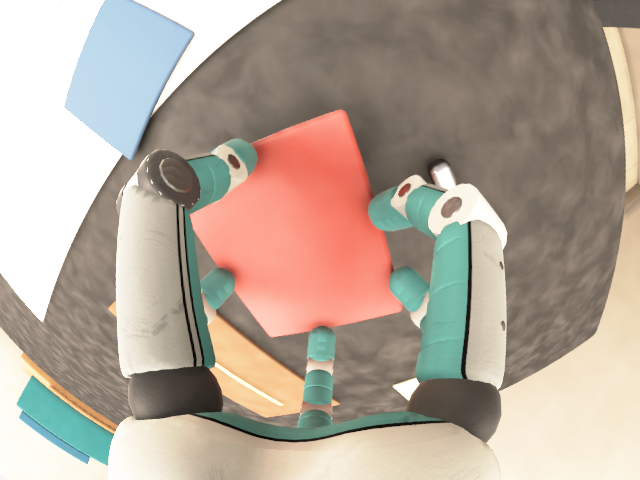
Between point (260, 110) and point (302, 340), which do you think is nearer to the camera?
point (260, 110)

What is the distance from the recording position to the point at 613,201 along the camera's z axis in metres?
0.19

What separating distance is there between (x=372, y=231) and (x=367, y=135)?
0.287 feet

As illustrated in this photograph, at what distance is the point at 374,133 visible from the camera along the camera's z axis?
184 mm

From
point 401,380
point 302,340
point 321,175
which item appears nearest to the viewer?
point 321,175

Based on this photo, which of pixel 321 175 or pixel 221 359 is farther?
pixel 221 359

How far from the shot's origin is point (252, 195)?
0.13m

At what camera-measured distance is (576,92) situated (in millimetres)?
138

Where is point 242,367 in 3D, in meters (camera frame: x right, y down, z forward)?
(-0.112, 0.184, 0.346)

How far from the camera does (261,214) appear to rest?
134mm

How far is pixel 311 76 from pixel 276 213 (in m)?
0.11

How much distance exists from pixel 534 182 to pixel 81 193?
1.503 ft

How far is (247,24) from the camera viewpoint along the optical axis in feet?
0.46

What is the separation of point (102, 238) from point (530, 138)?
45.4 cm

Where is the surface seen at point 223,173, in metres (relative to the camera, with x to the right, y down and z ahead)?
(-0.031, -0.021, 0.081)

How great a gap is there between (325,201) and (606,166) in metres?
0.33

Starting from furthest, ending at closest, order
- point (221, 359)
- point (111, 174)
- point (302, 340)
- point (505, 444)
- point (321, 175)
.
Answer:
point (505, 444), point (221, 359), point (302, 340), point (111, 174), point (321, 175)

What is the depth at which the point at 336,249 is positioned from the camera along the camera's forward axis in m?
0.14

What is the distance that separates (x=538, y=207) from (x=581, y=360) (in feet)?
3.67

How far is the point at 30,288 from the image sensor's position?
1.043 feet

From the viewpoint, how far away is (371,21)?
13.9 cm

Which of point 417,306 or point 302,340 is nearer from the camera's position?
point 417,306

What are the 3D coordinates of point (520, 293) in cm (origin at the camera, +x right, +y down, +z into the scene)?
(25.0, 6.7, 26.5)
